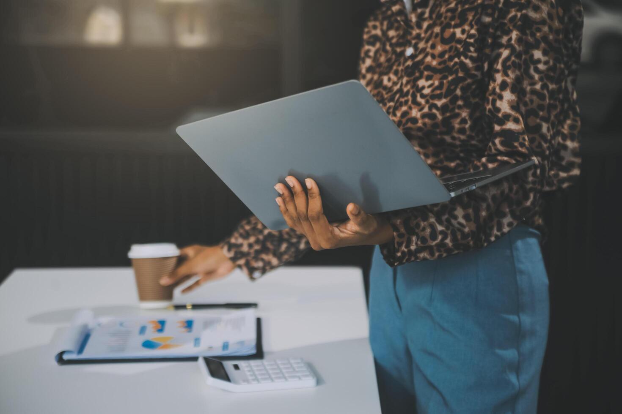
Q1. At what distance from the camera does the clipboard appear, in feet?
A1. It's 3.9 ft away.

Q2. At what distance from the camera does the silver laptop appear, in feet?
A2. It's 3.6 ft away.

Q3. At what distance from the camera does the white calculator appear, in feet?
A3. It's 3.7 ft away.

